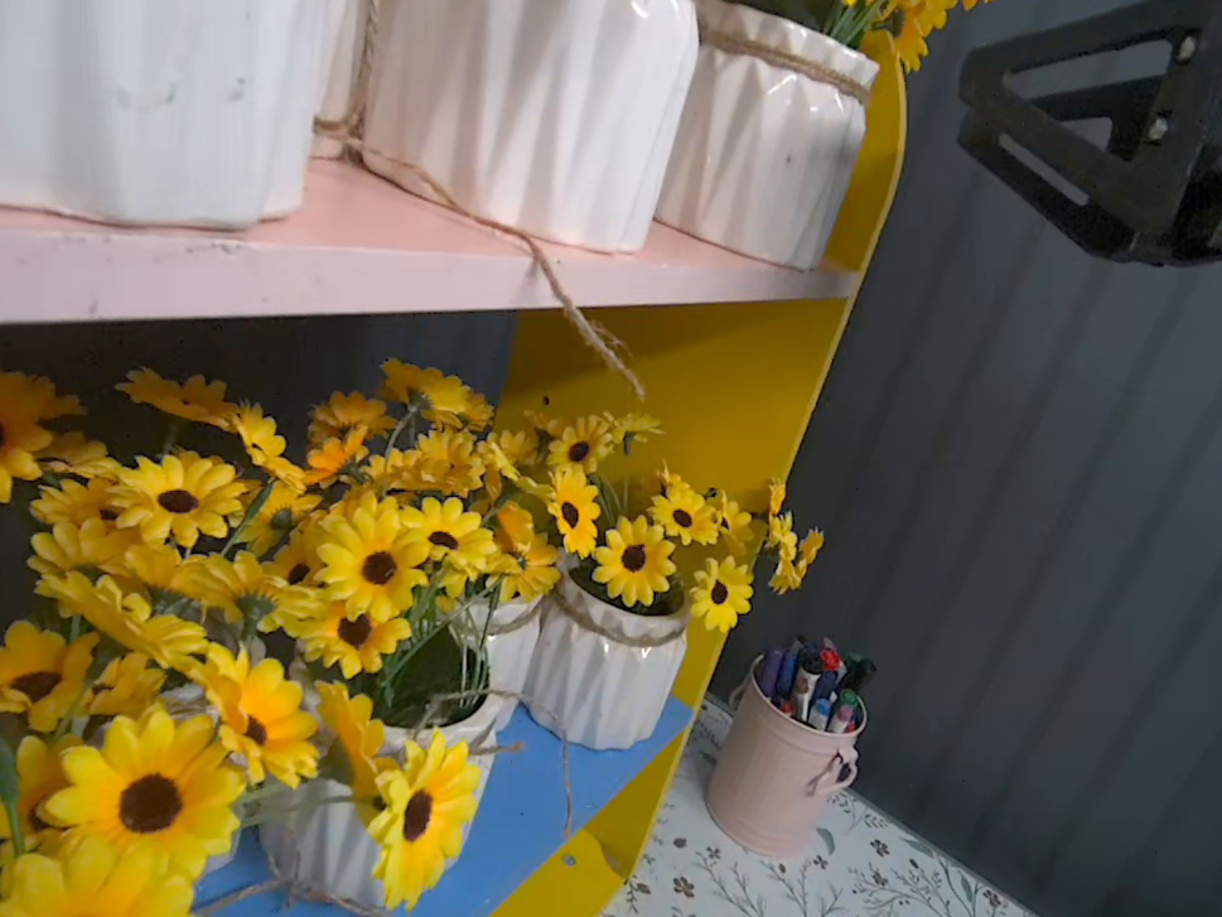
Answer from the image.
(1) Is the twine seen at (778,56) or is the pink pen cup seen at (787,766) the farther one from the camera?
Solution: The pink pen cup
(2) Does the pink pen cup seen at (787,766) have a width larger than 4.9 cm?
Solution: Yes
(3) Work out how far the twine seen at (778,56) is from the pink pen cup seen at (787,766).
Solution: Around 47.1 cm
